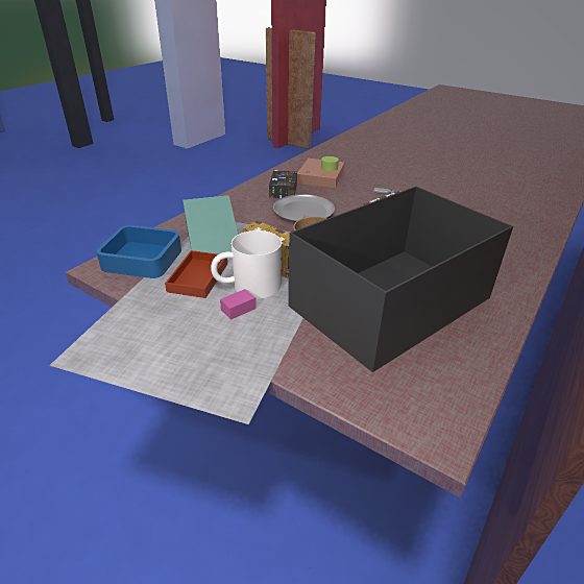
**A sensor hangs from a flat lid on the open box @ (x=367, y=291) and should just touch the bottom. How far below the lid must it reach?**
about 137 mm

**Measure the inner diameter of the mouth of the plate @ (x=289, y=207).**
about 137 mm

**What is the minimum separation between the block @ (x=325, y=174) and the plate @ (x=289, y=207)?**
about 85 mm

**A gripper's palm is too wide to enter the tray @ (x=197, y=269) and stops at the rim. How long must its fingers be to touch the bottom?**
about 16 mm

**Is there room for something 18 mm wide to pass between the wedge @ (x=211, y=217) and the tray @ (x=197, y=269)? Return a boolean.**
false

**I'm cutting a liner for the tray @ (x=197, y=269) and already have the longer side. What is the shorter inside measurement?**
about 67 mm

